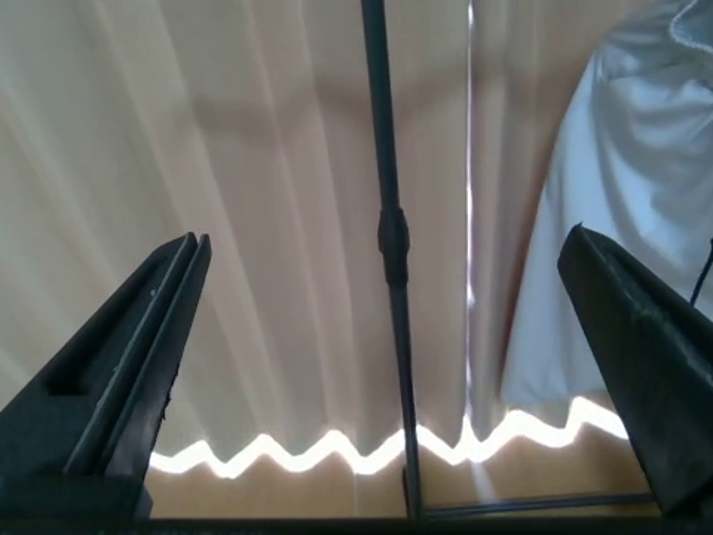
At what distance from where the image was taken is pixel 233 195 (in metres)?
0.81

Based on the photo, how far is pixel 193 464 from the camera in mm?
1295

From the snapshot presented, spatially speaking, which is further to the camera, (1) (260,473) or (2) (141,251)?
(1) (260,473)

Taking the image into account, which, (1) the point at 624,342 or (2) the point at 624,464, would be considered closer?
(1) the point at 624,342

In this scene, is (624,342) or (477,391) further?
(477,391)

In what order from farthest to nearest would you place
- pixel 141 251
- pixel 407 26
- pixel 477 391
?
pixel 477 391 → pixel 141 251 → pixel 407 26

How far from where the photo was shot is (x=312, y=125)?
73.0cm

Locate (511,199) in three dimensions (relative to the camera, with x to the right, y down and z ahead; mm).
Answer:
(262, -114, 822)

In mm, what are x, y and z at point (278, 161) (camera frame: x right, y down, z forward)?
(-126, -172, 789)

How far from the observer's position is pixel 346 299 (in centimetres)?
94.3

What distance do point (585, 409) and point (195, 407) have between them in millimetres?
948

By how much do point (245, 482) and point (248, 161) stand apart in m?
0.87

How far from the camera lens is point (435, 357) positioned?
1.06 meters

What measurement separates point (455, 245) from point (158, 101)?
0.54 metres

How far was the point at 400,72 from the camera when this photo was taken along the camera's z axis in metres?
0.71

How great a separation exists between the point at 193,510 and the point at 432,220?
939 millimetres

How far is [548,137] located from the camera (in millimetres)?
762

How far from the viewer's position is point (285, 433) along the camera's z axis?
1.24m

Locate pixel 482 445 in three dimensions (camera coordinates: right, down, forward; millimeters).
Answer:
(314, 444, 1215)

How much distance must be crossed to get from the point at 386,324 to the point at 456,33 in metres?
0.57

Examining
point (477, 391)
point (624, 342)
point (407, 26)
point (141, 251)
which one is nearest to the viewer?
point (624, 342)

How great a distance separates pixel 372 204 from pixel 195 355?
1.734 ft

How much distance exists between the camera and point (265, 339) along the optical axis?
1.01 metres
